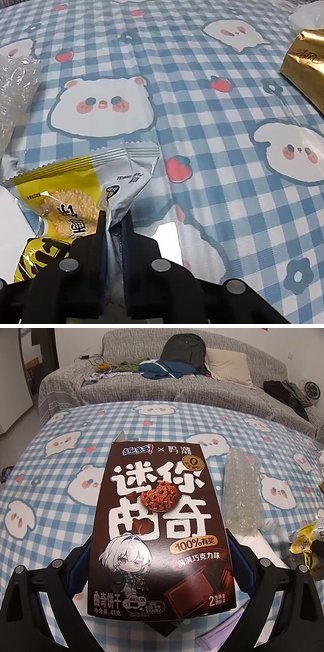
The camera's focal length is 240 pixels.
From the camera's viewpoint, the closer of the yellow-and-silver foil snack wrapper at 87,186 and the point at 292,154 is the yellow-and-silver foil snack wrapper at 87,186.
In terms of distance to the camera, between the point at 102,129 and the point at 295,270 the larger belongs to the point at 102,129.
Measured from the camera, the point at 284,229 is 6.9 inches away.
From the camera's viewpoint, the farther of the point at 48,51 and the point at 205,195 is the point at 48,51.
The z-distance from the camera to the point at 14,152 is 7.3 inches.
The point at 48,51 lies at a distance from the yellow-and-silver foil snack wrapper at 87,186 of about 9.2 inches.
